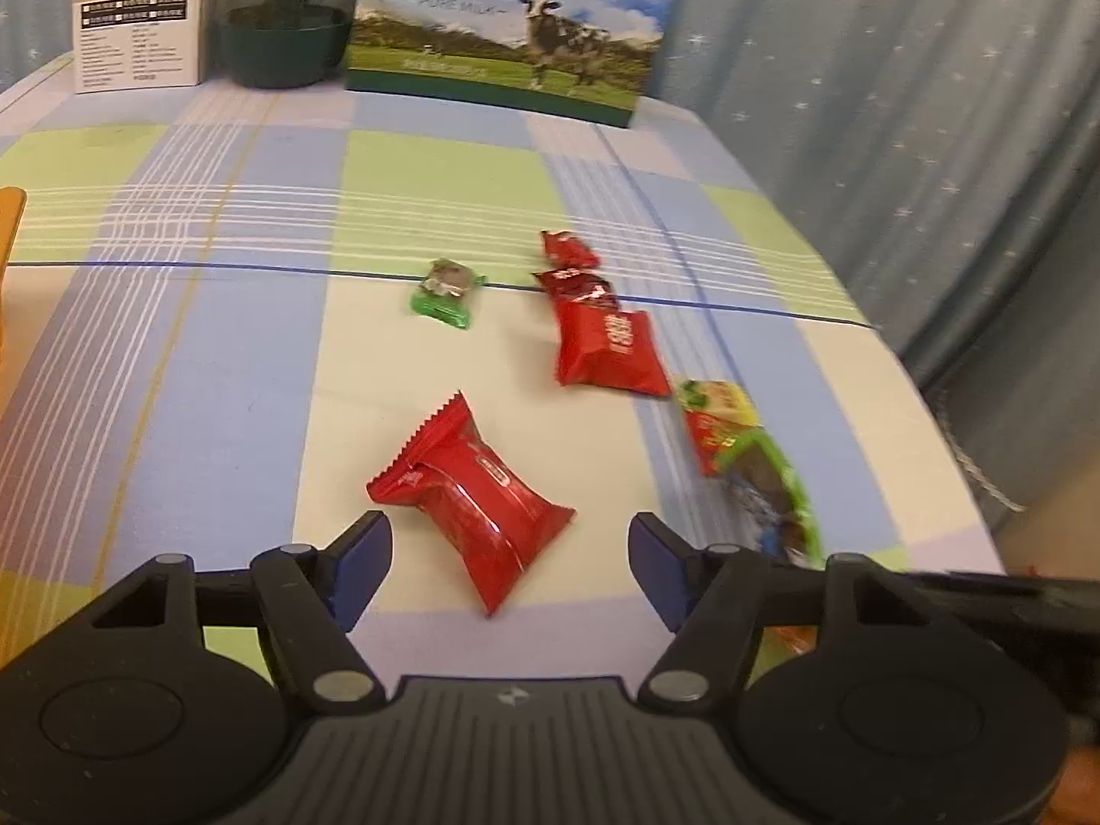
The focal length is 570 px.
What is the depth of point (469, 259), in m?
0.314
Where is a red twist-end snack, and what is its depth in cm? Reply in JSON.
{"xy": [472, 496], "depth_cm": 18.6}
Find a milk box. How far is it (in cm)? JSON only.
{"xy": [518, 21], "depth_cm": 42.6}
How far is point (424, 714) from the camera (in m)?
0.055
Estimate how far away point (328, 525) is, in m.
0.195
